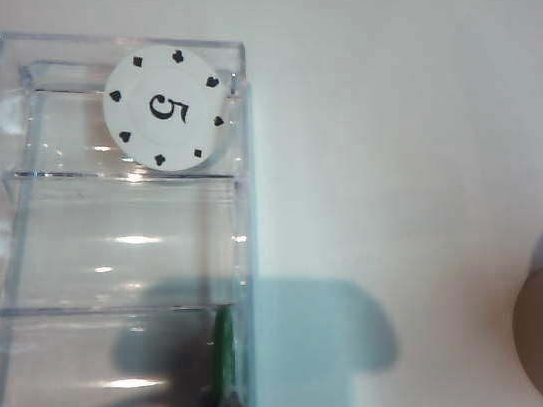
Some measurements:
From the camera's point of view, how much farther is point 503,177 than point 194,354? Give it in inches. Approx. 1.5 in
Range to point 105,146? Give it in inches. Approx. 6.2 in
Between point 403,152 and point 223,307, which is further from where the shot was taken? Point 403,152
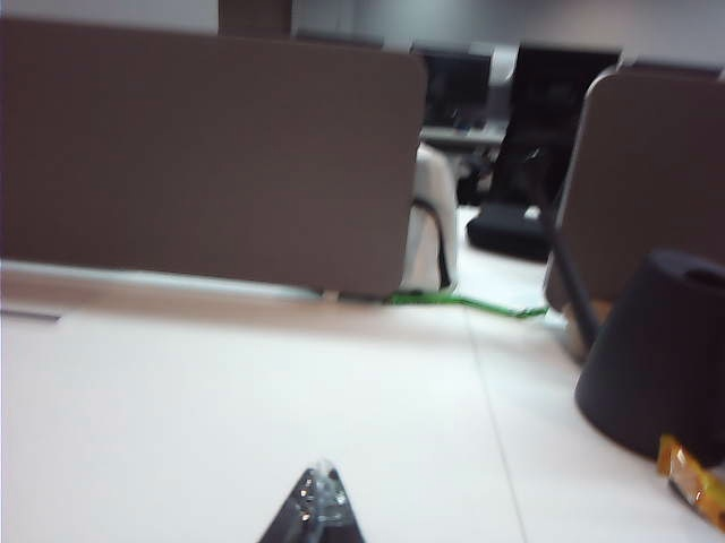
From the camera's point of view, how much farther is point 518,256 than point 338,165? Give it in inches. Approx. 15.1 in
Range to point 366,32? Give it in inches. Approx. 182.9 in
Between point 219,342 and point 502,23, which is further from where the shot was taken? Point 502,23
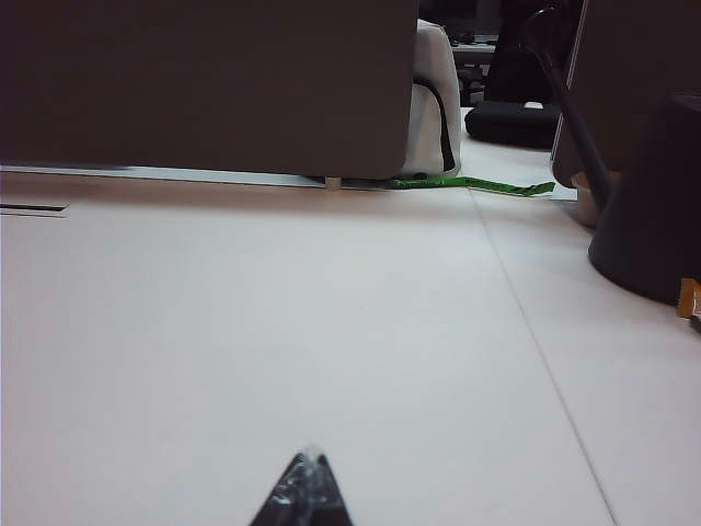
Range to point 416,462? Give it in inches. Approx. 11.5 in
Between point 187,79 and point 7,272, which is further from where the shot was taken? Point 187,79
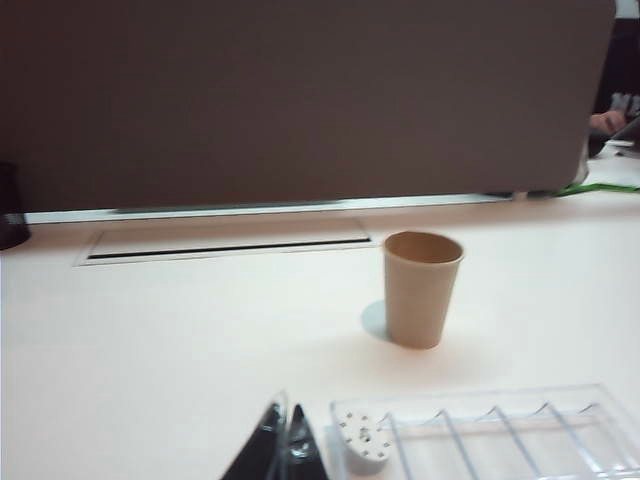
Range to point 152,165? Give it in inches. Approx. 26.3 in
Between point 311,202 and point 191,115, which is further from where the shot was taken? Point 311,202
